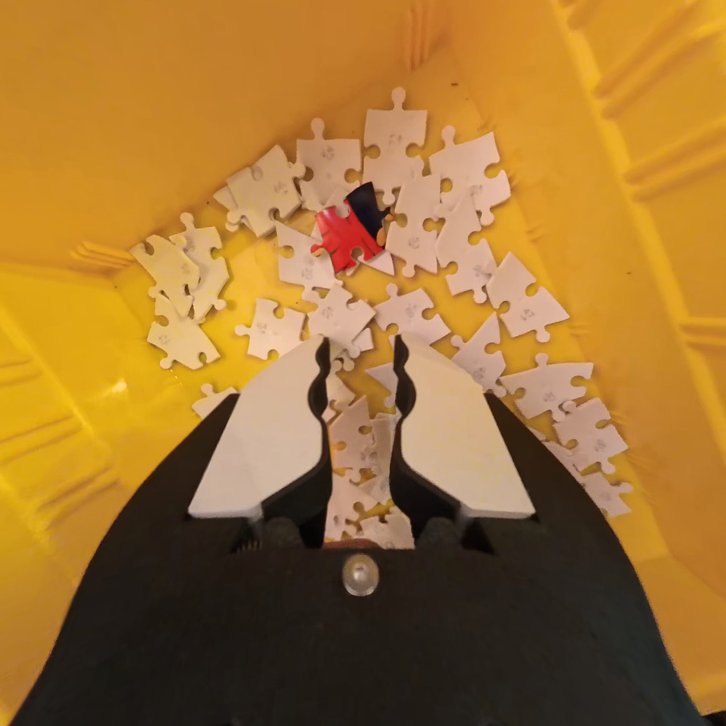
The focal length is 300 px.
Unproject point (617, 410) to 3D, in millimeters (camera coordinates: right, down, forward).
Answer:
(114, 21, 136)

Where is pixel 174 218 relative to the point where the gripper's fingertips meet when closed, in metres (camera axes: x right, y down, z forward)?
(-0.086, -0.056, -0.004)

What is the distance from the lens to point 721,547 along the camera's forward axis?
0.392 feet

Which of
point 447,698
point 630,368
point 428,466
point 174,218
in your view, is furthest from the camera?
point 174,218

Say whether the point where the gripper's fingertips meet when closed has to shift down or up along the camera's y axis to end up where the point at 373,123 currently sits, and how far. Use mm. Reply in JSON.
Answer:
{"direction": "up", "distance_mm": 88}

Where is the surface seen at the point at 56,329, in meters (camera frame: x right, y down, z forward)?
(-0.120, -0.013, 0.120)

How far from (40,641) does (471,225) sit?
19.6 centimetres

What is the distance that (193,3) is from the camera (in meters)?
0.074

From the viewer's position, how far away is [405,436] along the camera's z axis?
7.8cm

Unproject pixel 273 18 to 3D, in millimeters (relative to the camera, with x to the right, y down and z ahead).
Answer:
(-25, -96, 85)

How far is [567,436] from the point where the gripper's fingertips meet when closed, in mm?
107

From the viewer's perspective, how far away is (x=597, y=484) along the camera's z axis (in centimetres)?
15.0

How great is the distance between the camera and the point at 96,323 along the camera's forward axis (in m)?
0.135

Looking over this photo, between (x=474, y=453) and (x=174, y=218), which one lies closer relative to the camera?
(x=474, y=453)

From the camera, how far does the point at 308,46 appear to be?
3.80 inches

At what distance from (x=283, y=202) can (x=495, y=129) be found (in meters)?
0.090

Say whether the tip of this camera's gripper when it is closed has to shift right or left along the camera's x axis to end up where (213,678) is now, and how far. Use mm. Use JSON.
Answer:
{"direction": "left", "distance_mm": 19}

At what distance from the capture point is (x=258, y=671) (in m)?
0.040

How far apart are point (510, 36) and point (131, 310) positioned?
0.186m

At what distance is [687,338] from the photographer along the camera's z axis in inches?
3.55

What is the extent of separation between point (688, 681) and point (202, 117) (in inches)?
10.80

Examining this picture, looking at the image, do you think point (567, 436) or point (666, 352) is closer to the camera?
point (666, 352)

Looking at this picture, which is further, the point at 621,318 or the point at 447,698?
the point at 621,318

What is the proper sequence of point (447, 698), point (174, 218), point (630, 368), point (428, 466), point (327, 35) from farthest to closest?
1. point (174, 218)
2. point (630, 368)
3. point (327, 35)
4. point (428, 466)
5. point (447, 698)

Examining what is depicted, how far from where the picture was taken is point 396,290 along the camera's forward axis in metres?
0.137
